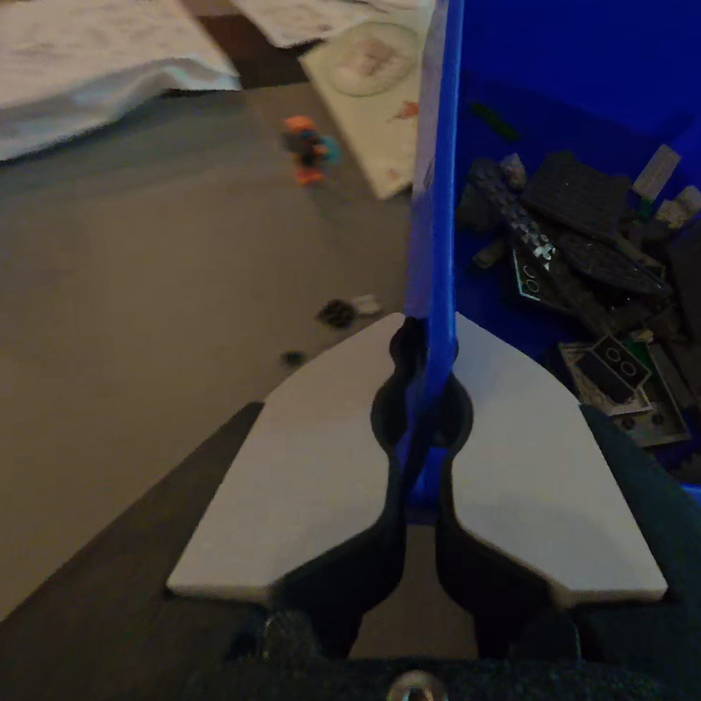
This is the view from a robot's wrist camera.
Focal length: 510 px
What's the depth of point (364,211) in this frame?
Close to 354 millimeters.
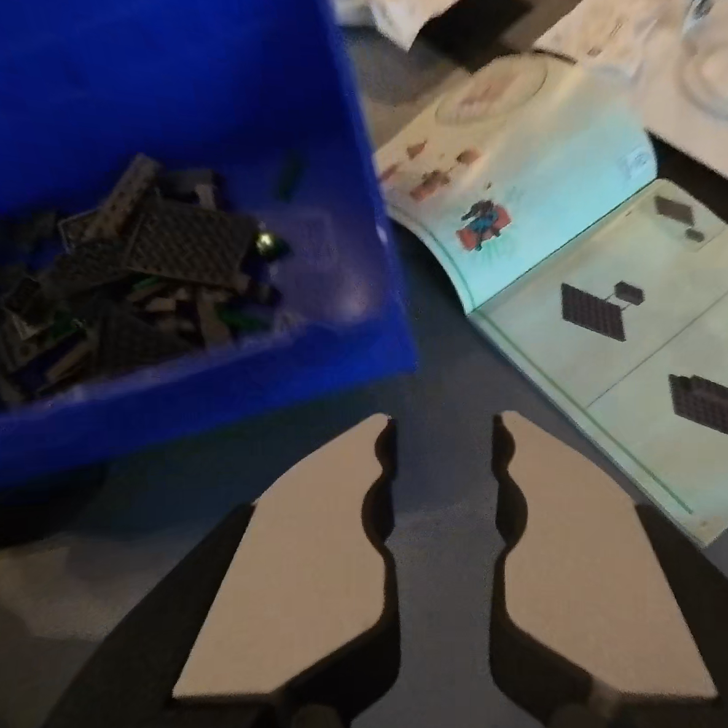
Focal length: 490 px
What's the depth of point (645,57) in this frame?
Close to 424 millimeters.
